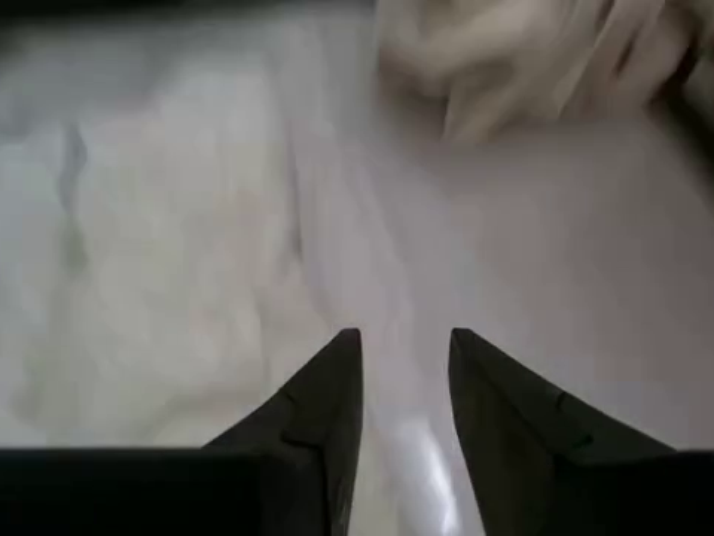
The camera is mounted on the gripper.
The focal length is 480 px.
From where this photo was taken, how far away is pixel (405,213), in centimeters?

30.1

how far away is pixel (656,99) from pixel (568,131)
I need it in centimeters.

7.6

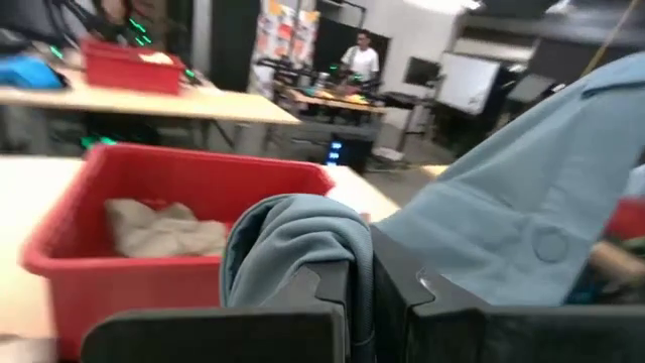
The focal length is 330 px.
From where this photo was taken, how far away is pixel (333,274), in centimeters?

7.0

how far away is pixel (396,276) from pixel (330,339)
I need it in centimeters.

3.7

